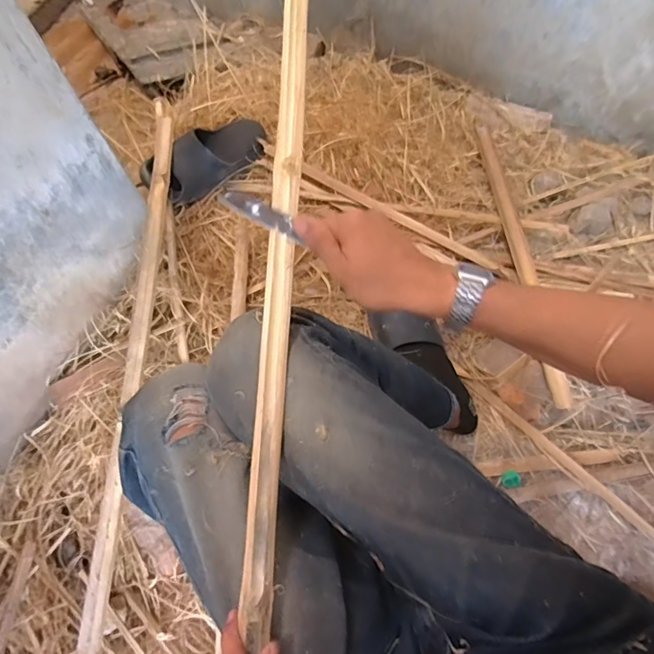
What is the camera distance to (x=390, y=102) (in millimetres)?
1075

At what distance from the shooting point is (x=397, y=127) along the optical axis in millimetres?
1041

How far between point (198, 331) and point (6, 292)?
0.30 metres

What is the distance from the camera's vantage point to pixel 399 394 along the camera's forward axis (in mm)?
522

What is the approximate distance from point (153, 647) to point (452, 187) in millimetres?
1040

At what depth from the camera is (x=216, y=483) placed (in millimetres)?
419

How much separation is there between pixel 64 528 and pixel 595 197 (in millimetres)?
1201

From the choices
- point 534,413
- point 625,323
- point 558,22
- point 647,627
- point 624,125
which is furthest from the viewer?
point 624,125

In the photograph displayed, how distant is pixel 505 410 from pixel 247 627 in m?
0.62

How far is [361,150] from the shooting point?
1.01 m

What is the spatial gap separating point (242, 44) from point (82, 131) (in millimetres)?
751

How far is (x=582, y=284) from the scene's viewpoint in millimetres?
910

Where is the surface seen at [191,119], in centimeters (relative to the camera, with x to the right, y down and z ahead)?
(-29.4, -45.3, 100.5)

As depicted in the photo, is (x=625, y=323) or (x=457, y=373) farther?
(x=457, y=373)

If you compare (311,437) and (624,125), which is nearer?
(311,437)

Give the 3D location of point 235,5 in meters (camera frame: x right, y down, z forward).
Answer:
(-0.247, -0.878, 1.250)

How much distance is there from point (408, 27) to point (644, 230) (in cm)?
72.8

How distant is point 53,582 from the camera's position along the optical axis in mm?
772

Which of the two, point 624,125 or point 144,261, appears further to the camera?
point 624,125

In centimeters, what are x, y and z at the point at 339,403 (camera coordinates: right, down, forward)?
(1.2, 6.8, 39.9)

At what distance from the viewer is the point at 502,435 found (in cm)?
81.2

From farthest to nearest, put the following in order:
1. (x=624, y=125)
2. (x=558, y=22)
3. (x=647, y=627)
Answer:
(x=624, y=125) → (x=558, y=22) → (x=647, y=627)

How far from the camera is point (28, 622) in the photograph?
743 mm
